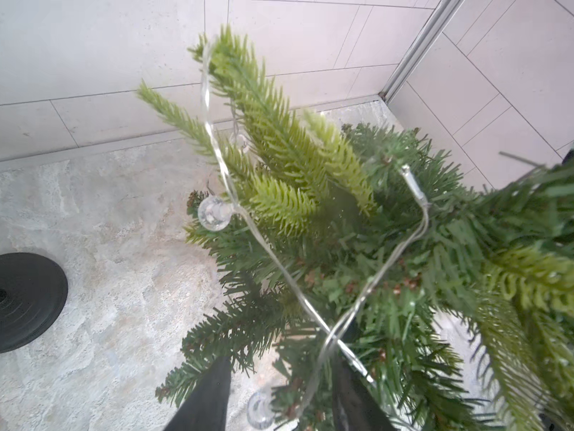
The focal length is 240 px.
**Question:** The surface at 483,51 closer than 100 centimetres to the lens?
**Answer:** yes

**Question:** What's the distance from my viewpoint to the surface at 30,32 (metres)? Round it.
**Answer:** 0.29 metres.

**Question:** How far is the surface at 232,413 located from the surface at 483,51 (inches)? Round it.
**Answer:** 32 inches

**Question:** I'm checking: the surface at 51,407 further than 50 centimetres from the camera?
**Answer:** no

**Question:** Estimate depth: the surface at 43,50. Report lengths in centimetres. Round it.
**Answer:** Roughly 31 centimetres.

